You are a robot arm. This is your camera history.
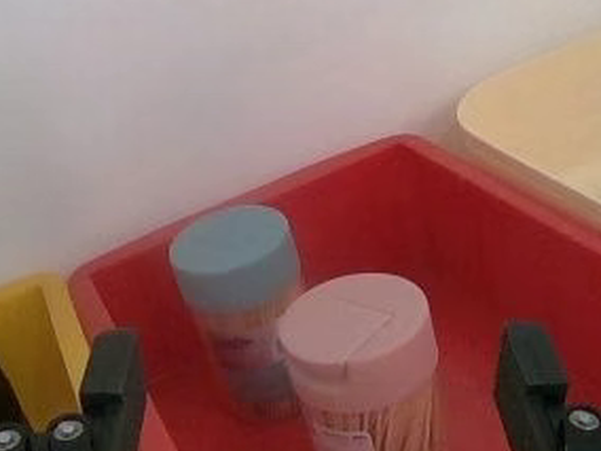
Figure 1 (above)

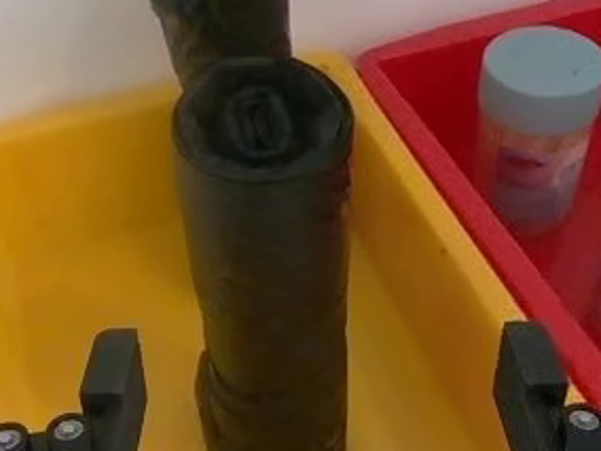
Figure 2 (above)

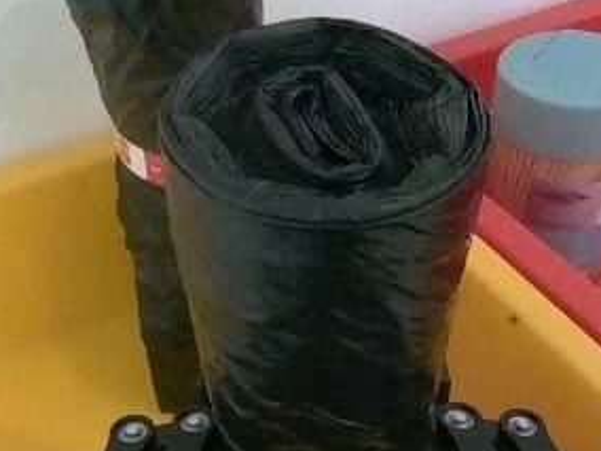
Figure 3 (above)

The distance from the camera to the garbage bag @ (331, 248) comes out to 104 mm.
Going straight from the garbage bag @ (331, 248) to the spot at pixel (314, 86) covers 33 mm.
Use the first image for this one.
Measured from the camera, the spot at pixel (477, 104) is 422 mm away.
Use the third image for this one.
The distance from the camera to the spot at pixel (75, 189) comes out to 276 mm.
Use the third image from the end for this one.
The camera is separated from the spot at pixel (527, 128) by 446 mm.
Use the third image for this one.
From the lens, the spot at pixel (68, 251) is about 287 mm away.
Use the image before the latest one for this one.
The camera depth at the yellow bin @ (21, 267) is 384 mm.
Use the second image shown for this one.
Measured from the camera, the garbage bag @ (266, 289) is 203 mm away.
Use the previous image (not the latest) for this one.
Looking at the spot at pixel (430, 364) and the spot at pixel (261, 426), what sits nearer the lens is the spot at pixel (261, 426).
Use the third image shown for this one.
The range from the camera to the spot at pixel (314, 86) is 127 mm.
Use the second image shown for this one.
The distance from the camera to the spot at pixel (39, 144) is 359 mm.
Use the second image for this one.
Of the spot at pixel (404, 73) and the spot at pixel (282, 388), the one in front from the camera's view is the spot at pixel (282, 388).
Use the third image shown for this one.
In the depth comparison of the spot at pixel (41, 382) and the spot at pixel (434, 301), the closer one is the spot at pixel (434, 301).
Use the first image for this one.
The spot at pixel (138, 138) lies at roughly 376 mm from the camera.
